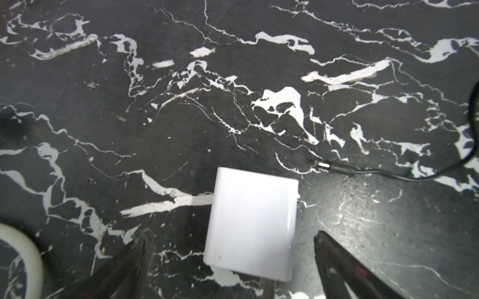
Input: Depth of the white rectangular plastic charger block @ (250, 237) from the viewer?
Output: Approximately 0.090 m.
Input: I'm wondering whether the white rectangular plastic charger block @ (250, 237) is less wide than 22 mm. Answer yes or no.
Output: No.
